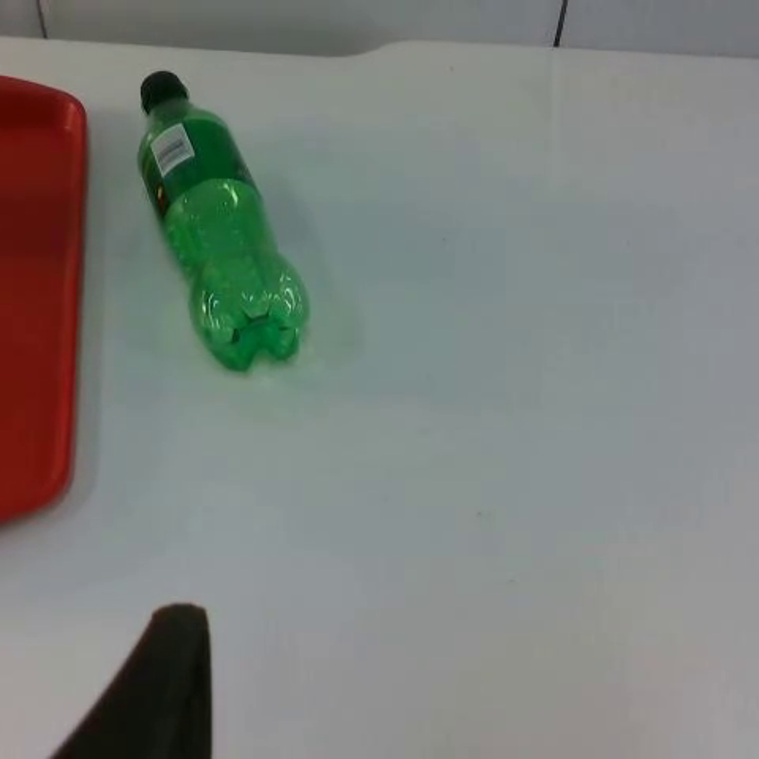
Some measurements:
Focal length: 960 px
Operator: Before I do anything, I need to know how wide the bottle located at (247, 293) is.
Robot: ~5.6 centimetres
